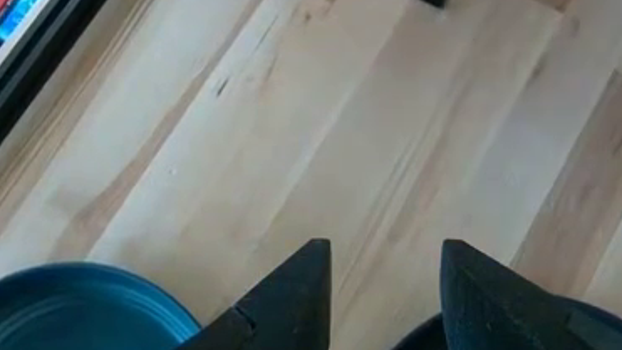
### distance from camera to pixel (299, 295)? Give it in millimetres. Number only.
78

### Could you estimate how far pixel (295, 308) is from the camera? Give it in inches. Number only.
2.9

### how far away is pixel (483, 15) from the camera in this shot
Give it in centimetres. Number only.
35.2

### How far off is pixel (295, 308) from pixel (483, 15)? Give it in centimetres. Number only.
32.5

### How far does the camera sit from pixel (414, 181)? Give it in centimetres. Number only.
33.3

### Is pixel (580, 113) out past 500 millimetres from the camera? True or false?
false

